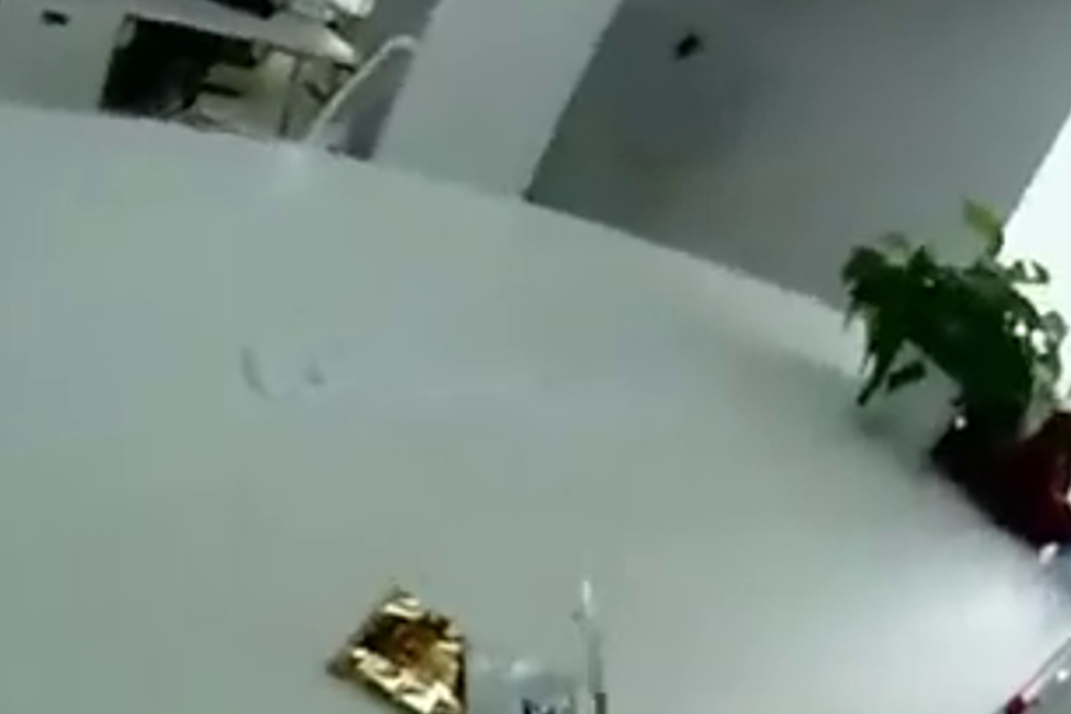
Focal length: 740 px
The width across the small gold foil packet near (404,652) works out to 5.3 cm.
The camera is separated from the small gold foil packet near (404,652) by 32.1 cm.
